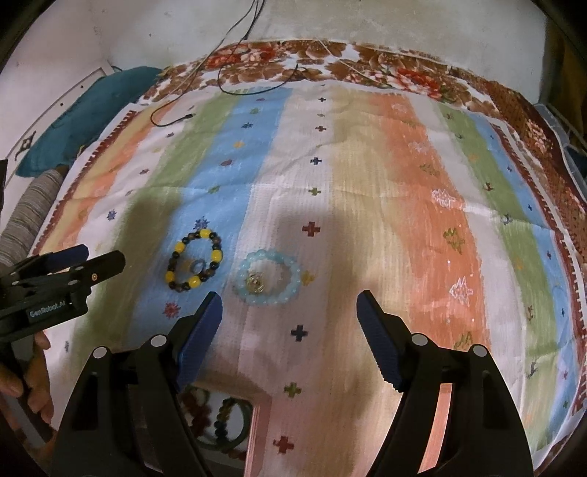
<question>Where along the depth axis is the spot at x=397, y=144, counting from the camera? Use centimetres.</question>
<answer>34.3 cm.</answer>
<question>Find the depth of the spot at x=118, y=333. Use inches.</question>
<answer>7.7 in.</answer>
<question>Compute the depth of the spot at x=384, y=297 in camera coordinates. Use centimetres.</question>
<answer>21.2 cm.</answer>
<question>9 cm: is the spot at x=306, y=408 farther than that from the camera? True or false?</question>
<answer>True.</answer>
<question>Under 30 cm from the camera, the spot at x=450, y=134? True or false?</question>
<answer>False.</answer>
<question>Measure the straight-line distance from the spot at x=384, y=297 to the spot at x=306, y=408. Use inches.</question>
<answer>5.3 in.</answer>
